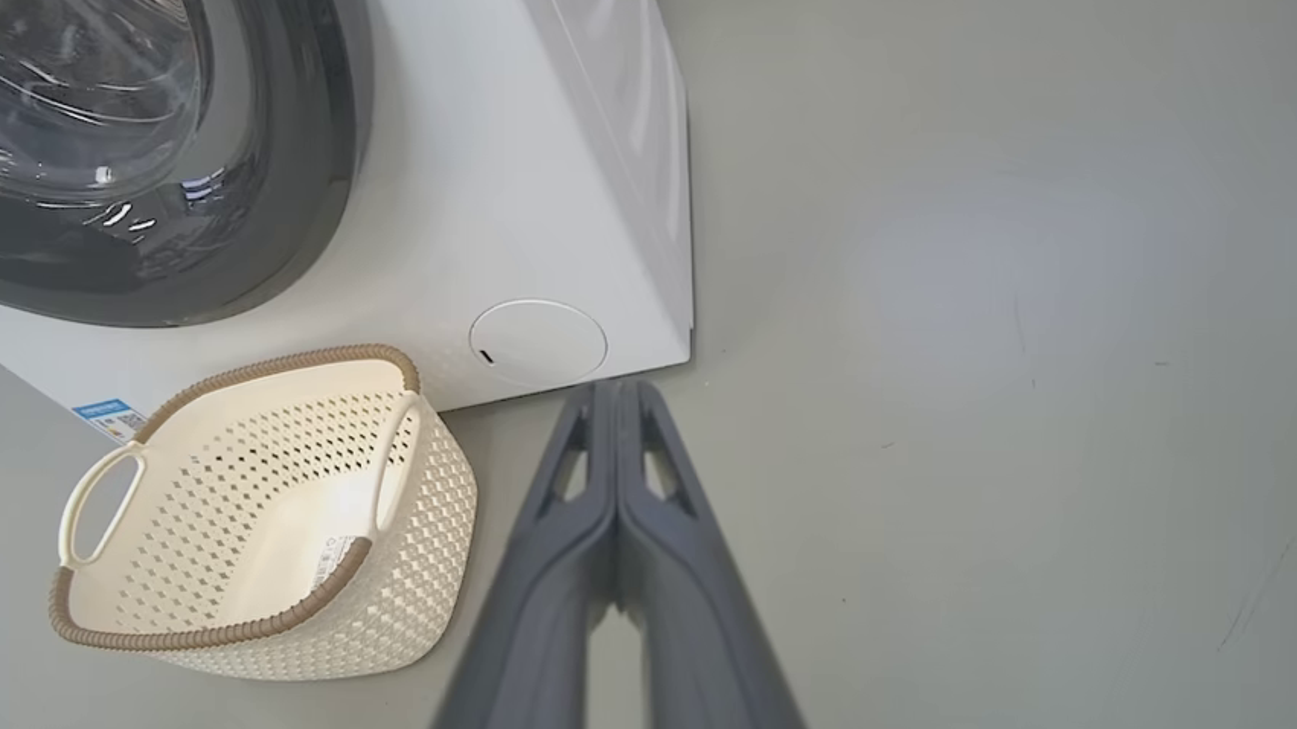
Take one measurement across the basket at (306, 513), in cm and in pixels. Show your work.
True span: about 30.9 cm
Edge pixels: (64, 513), (473, 513)
Apparent span = 473 - 64 = 409 px
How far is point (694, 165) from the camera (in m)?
0.77
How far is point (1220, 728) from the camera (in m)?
0.32
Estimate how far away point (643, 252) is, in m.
0.50
